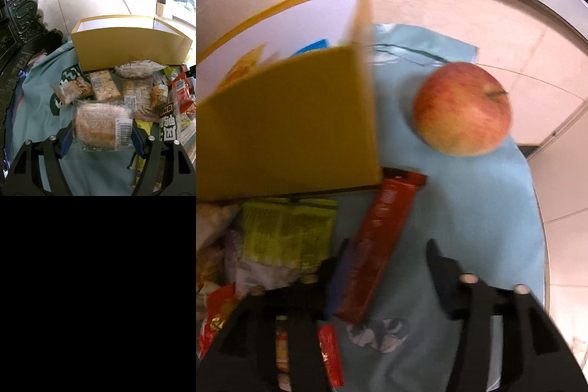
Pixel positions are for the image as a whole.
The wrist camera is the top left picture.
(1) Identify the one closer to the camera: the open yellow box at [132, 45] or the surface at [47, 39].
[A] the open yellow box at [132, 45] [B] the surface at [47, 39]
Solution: A
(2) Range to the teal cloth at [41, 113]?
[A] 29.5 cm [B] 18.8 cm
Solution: B
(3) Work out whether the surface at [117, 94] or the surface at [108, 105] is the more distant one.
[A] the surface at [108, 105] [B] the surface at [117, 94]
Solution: B
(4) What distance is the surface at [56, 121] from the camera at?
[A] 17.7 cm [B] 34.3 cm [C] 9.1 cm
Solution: A
